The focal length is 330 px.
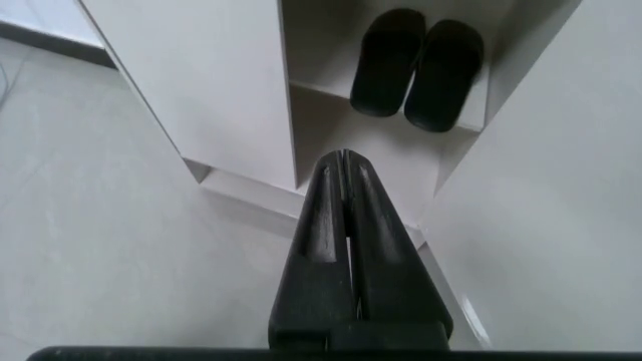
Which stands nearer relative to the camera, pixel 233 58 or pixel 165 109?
pixel 233 58

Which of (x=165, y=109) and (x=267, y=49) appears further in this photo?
(x=165, y=109)

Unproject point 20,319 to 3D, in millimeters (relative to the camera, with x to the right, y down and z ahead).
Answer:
(-688, 325, 749)

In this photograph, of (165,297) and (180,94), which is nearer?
(180,94)

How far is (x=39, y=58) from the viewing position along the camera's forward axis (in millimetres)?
1035

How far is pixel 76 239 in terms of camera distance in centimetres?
80.6

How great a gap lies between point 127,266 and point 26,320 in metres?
0.248

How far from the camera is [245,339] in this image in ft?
2.321

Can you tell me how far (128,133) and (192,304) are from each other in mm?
504

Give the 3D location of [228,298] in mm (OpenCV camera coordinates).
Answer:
(-207, 270, 736)

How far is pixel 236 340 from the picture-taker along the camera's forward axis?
0.708m

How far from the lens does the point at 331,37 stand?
1.792 ft

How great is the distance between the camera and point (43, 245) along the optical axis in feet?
2.646

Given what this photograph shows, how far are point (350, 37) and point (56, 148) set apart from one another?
867 millimetres

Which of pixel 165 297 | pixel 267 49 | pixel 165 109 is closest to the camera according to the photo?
pixel 267 49

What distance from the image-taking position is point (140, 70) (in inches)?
18.48

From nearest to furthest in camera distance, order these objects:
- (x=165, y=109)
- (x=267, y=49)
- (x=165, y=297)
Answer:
(x=267, y=49) → (x=165, y=109) → (x=165, y=297)

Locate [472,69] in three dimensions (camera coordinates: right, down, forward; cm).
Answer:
(21.3, -15.1, 45.5)

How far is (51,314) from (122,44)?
687 mm

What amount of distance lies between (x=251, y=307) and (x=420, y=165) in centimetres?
47.8

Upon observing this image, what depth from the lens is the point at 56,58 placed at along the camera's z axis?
40.50 inches

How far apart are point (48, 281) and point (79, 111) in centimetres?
47.4

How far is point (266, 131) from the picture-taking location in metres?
0.507
